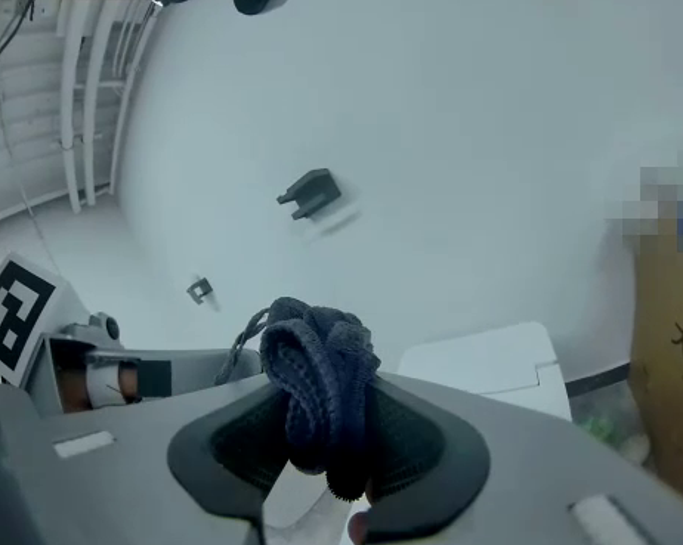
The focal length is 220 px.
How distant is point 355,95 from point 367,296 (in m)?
0.639

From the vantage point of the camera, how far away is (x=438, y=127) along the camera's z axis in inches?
18.29

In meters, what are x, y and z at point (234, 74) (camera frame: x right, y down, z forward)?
(-0.397, -0.742, 0.606)

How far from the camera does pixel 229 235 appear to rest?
100.7 centimetres

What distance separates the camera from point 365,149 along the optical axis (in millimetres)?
571

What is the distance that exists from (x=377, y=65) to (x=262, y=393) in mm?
695

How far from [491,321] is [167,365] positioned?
781 mm

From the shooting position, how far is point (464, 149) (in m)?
0.462

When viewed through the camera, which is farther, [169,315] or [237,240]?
[169,315]

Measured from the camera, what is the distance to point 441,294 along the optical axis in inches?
26.23

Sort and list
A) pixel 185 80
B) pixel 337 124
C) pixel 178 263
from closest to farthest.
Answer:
pixel 337 124, pixel 185 80, pixel 178 263

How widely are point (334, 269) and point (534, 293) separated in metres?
0.643

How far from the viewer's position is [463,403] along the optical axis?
0.228 ft

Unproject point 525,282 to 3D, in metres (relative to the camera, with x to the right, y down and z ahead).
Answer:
(0.517, 0.034, 0.532)

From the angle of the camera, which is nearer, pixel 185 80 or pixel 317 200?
pixel 317 200

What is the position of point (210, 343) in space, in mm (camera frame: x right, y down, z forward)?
(-1189, 664, 1820)

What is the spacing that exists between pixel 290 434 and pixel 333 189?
26.15 inches

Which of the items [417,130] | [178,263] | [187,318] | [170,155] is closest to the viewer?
[417,130]

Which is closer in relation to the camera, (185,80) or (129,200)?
(185,80)

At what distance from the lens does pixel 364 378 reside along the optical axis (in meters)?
0.093

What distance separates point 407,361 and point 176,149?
145.7 centimetres

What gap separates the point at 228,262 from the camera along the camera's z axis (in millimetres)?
1106

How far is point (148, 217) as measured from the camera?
1.413 metres
